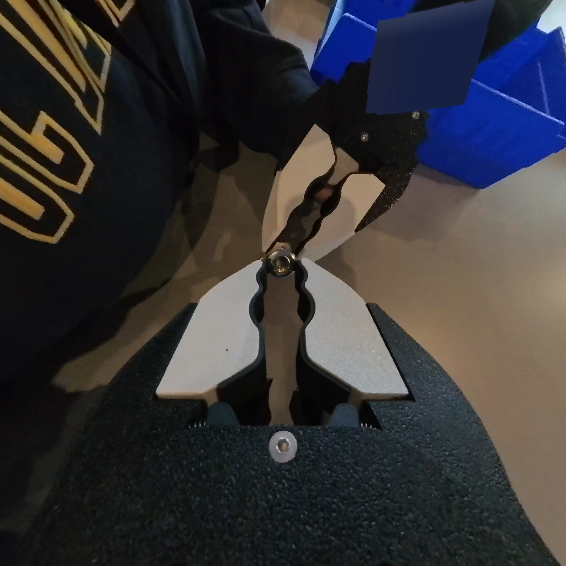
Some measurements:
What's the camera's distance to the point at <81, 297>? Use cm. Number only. 14.0
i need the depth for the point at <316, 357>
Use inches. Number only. 2.8
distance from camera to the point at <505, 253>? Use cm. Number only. 31.3
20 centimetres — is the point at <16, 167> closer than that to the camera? Yep
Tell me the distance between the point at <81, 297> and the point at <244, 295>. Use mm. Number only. 111
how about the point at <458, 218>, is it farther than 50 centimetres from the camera Nope
